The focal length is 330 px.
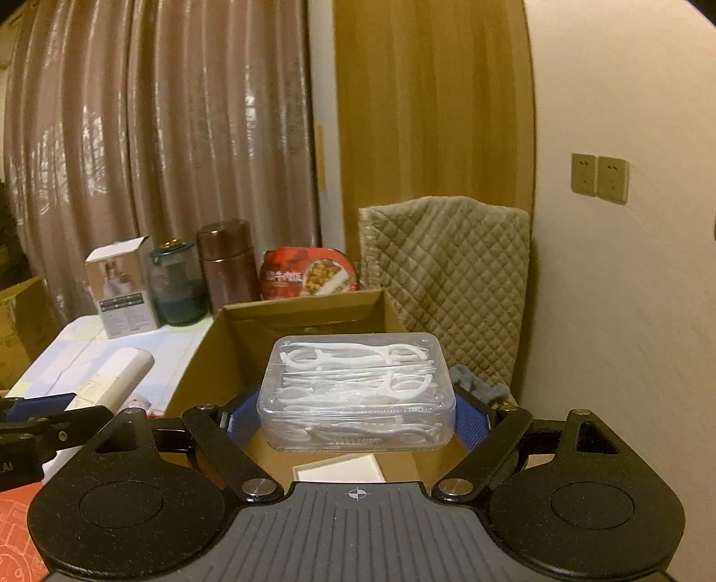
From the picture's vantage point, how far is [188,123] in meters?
1.29

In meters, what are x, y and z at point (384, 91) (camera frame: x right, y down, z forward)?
(0.057, -0.429, 0.628)

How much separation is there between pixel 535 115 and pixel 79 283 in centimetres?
212.4

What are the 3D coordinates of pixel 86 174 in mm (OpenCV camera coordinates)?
(-1352, -611, 1196)

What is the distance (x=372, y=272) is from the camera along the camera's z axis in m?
0.70

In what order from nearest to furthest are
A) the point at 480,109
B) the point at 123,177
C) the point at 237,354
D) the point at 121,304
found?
the point at 237,354 < the point at 121,304 < the point at 480,109 < the point at 123,177

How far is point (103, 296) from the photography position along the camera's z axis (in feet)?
1.82

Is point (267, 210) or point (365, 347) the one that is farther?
point (267, 210)

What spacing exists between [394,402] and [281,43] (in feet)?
5.40

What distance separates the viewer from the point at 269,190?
1.43 metres

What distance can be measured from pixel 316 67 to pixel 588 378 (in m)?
1.31

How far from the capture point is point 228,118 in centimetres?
128.7

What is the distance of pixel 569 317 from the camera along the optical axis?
0.70m

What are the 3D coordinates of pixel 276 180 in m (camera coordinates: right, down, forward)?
(-0.367, -0.507, 1.445)

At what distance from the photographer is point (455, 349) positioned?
30.81 inches

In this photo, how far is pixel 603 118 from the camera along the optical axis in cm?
48.6

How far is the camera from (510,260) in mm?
744

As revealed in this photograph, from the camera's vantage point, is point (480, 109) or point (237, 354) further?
point (480, 109)

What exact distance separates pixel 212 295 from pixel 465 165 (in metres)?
0.62

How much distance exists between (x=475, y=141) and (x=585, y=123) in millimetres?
273

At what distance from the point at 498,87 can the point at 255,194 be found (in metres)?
1.08

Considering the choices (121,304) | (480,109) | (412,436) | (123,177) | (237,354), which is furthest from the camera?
(123,177)

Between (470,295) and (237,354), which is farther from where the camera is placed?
(470,295)
